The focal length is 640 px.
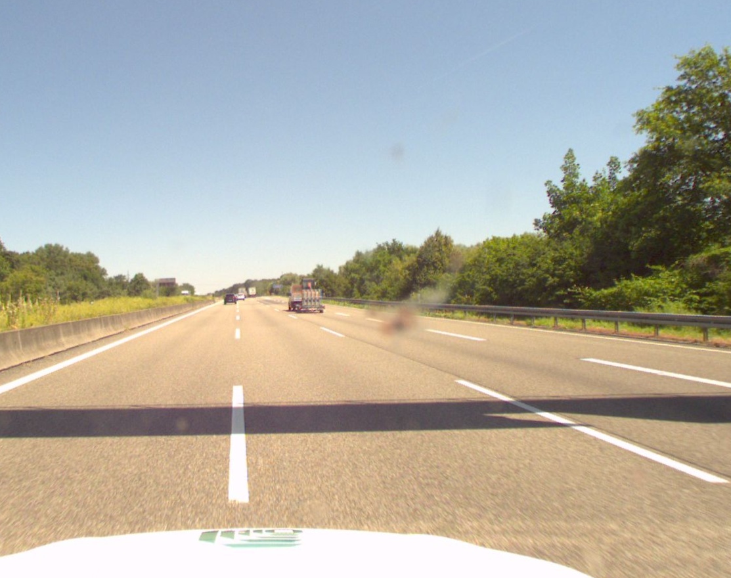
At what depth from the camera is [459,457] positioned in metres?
6.13

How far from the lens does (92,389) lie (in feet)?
32.4

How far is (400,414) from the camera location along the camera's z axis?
26.6 ft

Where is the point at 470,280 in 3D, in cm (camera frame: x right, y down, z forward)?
(643, -51, 4440)

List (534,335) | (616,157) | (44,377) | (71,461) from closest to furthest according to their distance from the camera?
1. (71,461)
2. (44,377)
3. (534,335)
4. (616,157)

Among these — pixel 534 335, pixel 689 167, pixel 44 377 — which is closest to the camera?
pixel 44 377

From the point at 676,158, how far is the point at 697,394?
21.6m

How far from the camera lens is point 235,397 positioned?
9.34 metres

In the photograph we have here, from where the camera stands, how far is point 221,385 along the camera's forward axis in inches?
410

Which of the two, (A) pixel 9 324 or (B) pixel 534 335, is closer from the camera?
(A) pixel 9 324

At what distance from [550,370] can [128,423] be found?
8379 mm

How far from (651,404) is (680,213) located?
69.7 ft

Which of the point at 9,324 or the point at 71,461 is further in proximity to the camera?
the point at 9,324

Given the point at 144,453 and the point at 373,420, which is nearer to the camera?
the point at 144,453

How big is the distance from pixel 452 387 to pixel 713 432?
12.3 feet

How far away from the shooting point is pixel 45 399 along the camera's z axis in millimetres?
8837

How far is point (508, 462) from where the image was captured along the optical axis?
599 centimetres

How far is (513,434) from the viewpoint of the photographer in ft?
23.3

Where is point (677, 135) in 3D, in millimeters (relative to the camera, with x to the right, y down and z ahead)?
(12113, -6114, 28747)

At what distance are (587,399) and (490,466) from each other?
424 cm

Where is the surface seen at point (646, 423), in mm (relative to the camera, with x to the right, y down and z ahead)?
(3023, 1487, 7916)

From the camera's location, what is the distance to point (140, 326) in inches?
1176

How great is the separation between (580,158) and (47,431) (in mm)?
34121
